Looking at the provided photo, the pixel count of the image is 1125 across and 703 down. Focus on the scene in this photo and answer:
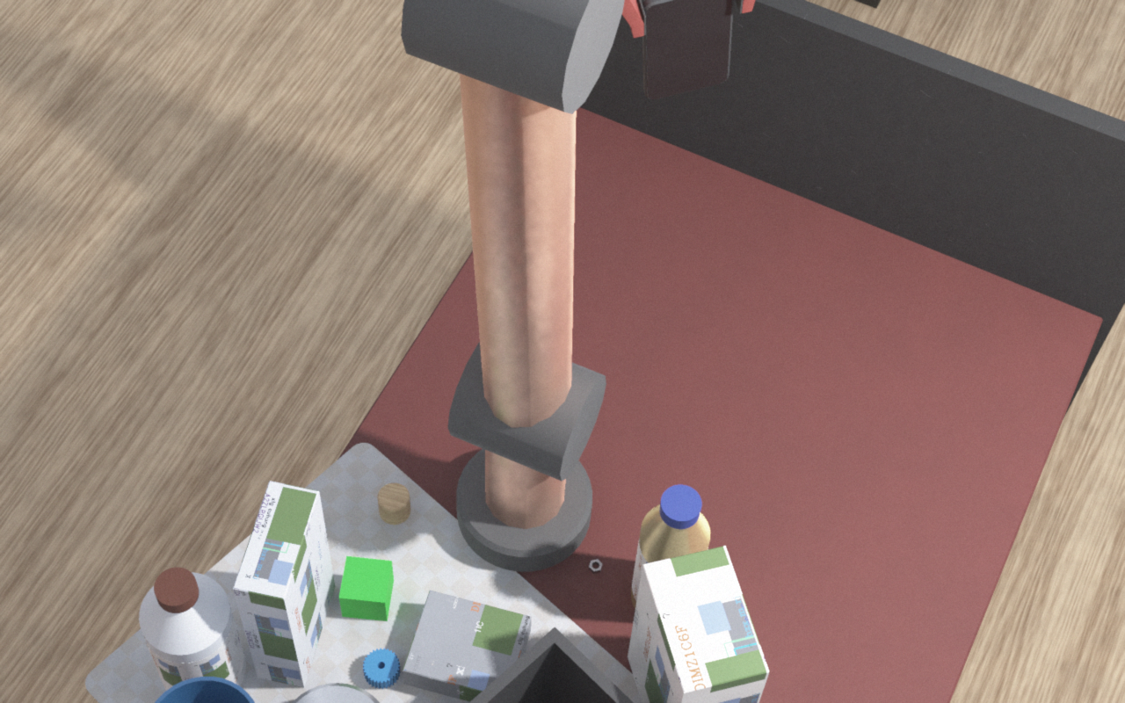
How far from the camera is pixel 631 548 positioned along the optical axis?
1.486 meters

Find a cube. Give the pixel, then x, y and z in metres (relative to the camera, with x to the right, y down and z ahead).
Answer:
[366, 588], at (-0.152, 0.184, 1.418)

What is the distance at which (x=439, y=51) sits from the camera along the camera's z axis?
36.70 inches

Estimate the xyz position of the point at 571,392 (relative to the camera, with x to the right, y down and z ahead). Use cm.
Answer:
(0.7, 2.9, 131.1)

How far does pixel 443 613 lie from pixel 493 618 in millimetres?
39

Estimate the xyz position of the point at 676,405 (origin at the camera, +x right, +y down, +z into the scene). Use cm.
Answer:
(9.7, 4.6, 156.0)

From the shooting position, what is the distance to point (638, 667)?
1.395m

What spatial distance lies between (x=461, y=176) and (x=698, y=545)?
4.785 ft

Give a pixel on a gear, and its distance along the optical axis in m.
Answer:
(381, 669), 1.407 m

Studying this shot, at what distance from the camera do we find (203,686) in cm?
129.8

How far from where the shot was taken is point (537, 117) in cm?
98.1

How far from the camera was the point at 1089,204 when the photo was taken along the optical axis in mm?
1518

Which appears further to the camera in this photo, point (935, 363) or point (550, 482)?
point (935, 363)

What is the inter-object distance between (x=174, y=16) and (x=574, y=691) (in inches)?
72.16

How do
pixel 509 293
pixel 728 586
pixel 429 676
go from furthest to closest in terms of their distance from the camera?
pixel 429 676 > pixel 728 586 > pixel 509 293

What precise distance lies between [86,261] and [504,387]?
151.5 cm

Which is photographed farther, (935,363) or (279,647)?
(935,363)

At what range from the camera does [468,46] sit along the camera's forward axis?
3.023 feet

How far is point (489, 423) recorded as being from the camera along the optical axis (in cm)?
131.9
